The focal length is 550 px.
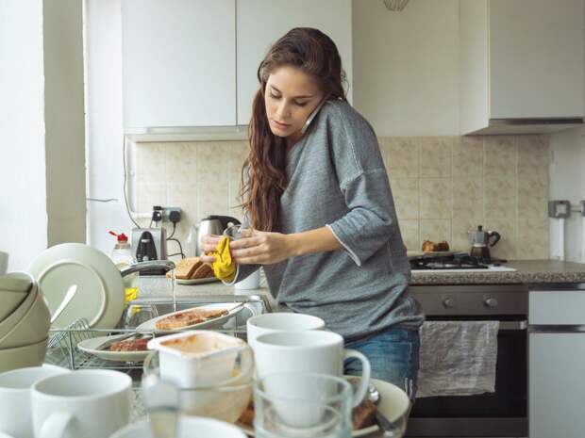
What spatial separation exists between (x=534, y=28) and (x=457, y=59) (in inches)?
18.1

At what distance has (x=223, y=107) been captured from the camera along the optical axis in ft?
7.95

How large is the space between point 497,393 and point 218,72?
1.77 m

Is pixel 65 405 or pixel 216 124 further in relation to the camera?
pixel 216 124

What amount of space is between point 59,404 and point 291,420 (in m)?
0.18

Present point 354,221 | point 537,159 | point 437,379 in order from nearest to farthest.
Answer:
point 354,221
point 437,379
point 537,159

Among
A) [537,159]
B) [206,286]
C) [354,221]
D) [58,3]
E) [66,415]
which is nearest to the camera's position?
[66,415]

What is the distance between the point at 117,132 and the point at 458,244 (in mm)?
1818

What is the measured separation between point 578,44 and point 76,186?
2.12 metres

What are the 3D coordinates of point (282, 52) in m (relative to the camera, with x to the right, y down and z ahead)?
(-0.02, -0.36, 1.18)

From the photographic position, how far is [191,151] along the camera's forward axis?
276 cm

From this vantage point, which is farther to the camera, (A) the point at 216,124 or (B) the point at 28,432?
(A) the point at 216,124

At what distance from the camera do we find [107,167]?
281 centimetres

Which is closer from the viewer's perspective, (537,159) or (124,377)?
(124,377)

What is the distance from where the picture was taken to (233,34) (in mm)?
2414

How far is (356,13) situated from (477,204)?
114 centimetres

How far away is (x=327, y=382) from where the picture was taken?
17.3 inches

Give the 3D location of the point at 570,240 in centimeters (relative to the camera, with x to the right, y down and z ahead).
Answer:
(136, 11, 269)

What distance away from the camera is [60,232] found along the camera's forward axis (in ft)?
4.73

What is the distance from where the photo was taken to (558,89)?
7.76 feet

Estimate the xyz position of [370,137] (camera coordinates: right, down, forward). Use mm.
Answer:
(162, -171, 1142)

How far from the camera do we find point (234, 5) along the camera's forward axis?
2.41m

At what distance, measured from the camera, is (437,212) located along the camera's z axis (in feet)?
9.00
